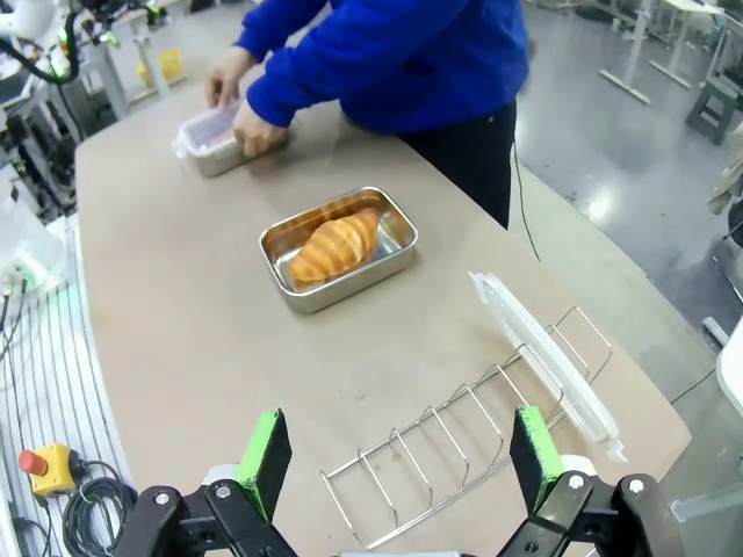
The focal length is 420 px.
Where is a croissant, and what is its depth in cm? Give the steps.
Location: (341, 244)
Endpoints: (289, 268), (376, 229)
Apparent size = sqrt((376 - 289)^2 + (268 - 229)^2) = 95 px
True size ≈ 12.9 cm
Distance from the camera = focal length * true size / apparent size = 420 * 12.9 / 95 = 57.0 cm
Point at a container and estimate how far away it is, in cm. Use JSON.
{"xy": [285, 238], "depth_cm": 55.9}
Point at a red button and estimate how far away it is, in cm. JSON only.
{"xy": [31, 463], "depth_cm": 44.4}
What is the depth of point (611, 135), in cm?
216.0
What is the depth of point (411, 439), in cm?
43.2
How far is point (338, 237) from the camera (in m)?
0.546
